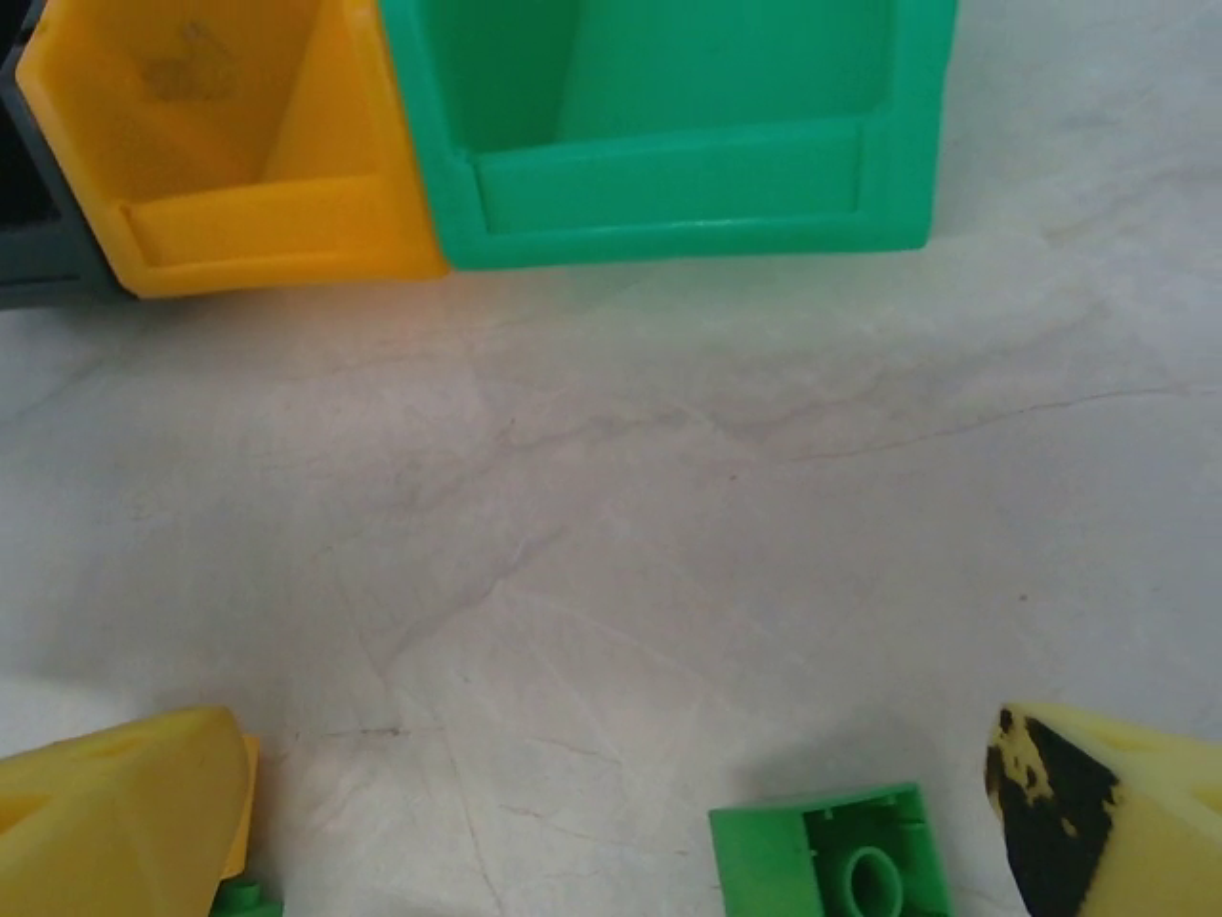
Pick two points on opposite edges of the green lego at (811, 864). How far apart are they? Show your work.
True span ≈ 4.1 cm
Edge pixels: (721, 876), (935, 849)
Span in the image = √((935 - 721)² + (876 - 849)²) = 216 px
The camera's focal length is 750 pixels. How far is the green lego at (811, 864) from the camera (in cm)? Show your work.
Depth = focal length × true span / span in the image = 750 × 4.1 / 216 = 14.2 cm
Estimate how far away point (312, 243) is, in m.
0.213
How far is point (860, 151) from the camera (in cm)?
15.7
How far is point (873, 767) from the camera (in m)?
0.157
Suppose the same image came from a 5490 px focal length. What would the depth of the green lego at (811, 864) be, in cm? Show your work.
Depth = focal length × true span / span in the image = 5490 × 4.1 / 216 = 104.2 cm
